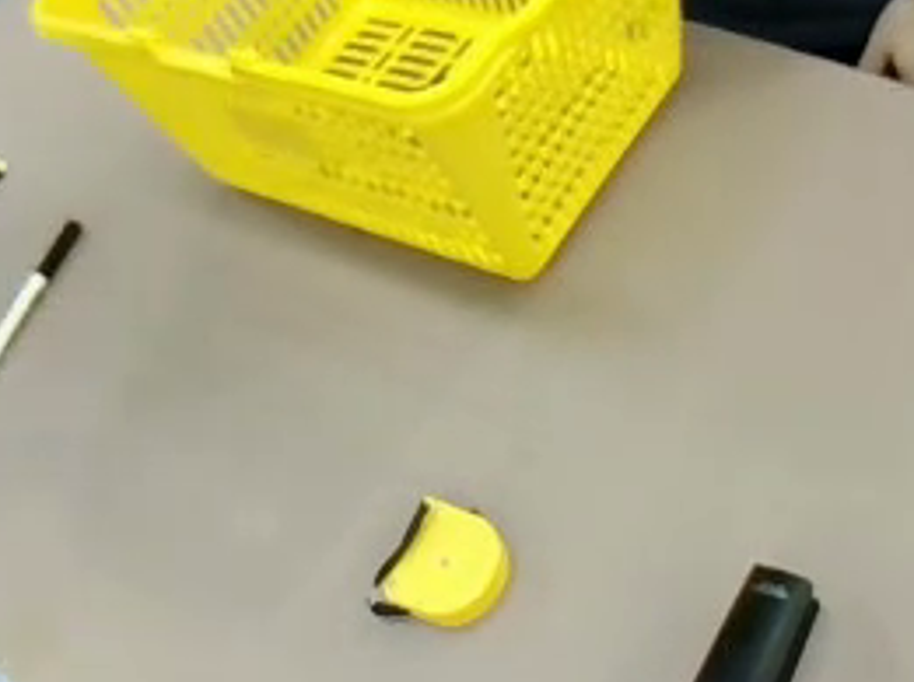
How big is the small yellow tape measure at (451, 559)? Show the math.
Physical size ≈ 6.1 cm
Edge pixels: (421, 620), (476, 511)
Apparent size = sqrt((476 - 421)^2 + (620 - 511)^2) = 122 px
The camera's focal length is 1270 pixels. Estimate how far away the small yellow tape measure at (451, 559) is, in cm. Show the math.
Depth = focal length * physical size / apparent size = 1270 * 6.1 / 122 = 63.5 cm
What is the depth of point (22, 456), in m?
0.778
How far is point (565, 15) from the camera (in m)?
0.605
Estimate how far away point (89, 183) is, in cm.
90.1
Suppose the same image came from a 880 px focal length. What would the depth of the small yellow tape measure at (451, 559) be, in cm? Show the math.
Depth = focal length * physical size / apparent size = 880 * 6.1 / 122 = 44.0 cm
